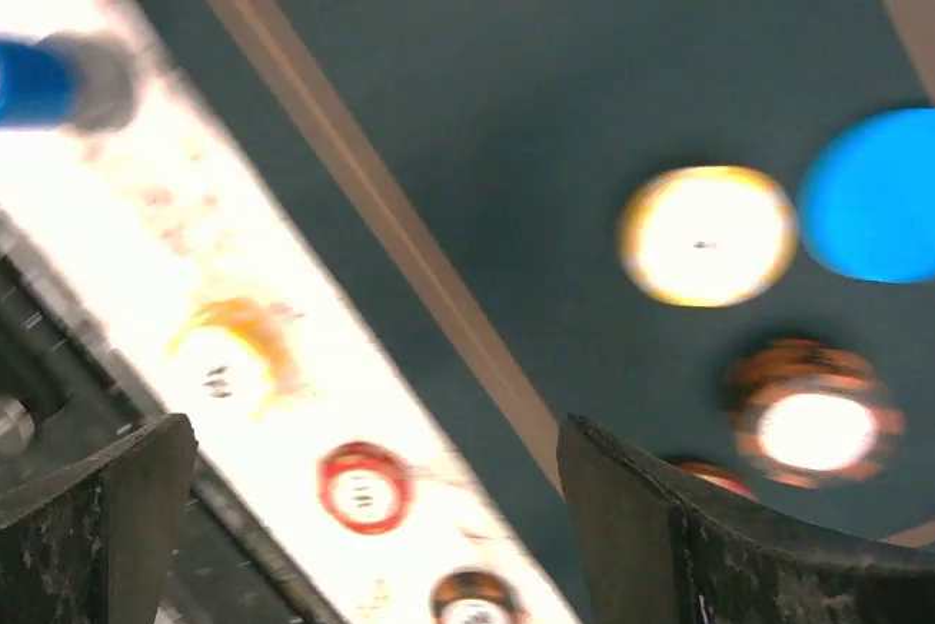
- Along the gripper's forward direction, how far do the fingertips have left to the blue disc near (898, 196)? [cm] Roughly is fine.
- 7 centimeters in the pointing direction.
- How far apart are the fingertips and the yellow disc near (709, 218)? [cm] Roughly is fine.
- The gap is 12 centimeters.
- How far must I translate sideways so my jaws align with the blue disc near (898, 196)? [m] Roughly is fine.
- 0.15 meters to the right, more or less.
